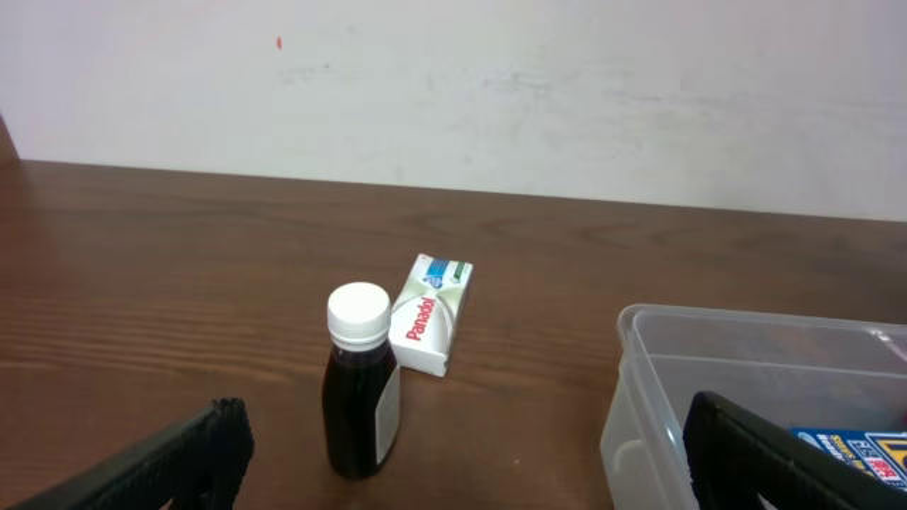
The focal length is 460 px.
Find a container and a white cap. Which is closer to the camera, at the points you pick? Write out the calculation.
Container: pixel (811, 370), depth ≈ 26.6 cm
White cap: pixel (357, 302), depth ≈ 21.8 cm
Compare the depths: 21.8 < 26.6
Closer: white cap
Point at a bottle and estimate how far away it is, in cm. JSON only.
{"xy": [360, 390], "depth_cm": 22.4}
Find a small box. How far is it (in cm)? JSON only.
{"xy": [427, 310], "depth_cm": 34.8}
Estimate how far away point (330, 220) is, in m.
0.524
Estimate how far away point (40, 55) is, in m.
0.536
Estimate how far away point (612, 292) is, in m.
0.442
